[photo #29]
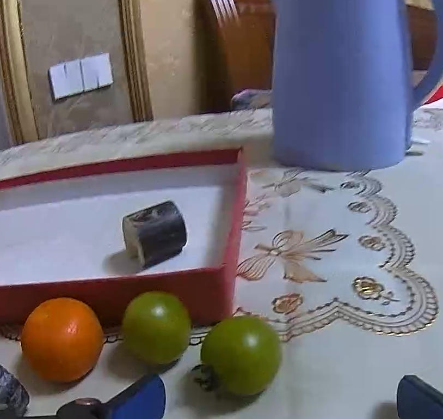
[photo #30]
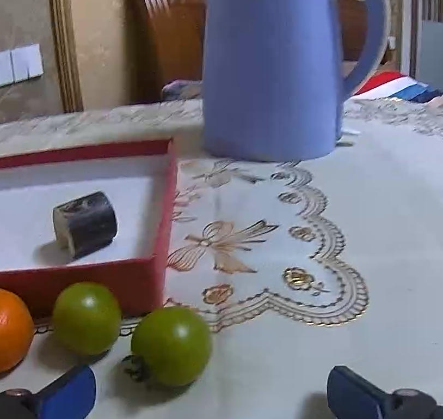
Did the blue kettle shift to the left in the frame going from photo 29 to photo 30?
Yes
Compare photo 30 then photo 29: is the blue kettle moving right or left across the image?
Right
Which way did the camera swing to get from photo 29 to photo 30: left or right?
Right
